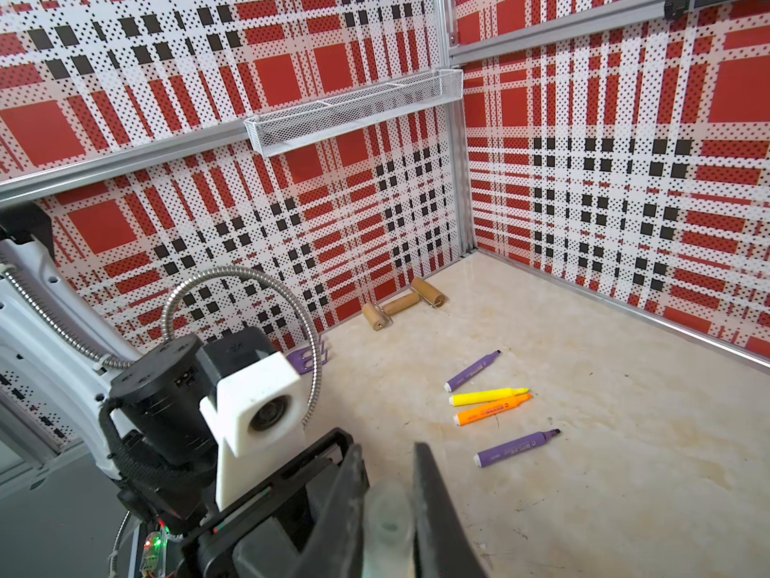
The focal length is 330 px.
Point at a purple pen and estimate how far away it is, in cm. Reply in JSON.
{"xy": [531, 441], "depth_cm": 43.7}
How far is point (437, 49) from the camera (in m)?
0.743
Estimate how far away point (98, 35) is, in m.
0.471
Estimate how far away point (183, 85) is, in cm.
53.7
